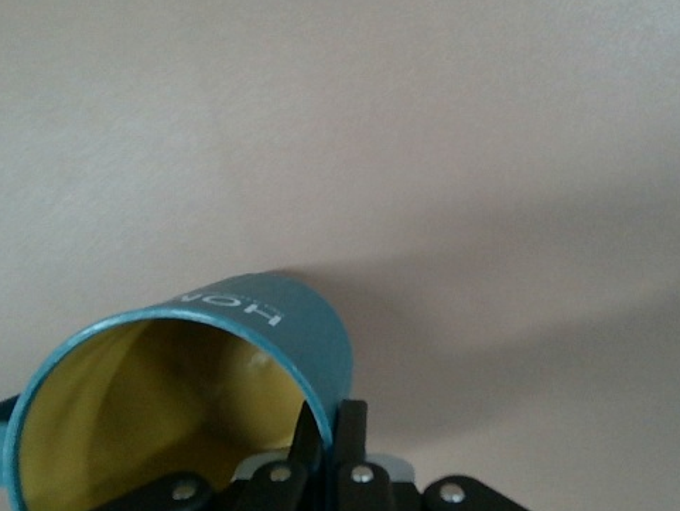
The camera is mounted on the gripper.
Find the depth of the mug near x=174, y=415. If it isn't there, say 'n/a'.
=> 8.7 in
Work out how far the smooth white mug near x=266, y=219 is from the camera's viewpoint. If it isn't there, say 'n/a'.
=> n/a
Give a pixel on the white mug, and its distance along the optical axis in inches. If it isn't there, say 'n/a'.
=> n/a
